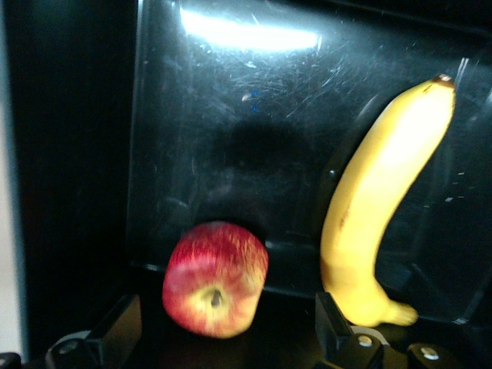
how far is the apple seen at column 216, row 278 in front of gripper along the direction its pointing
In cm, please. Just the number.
1.6
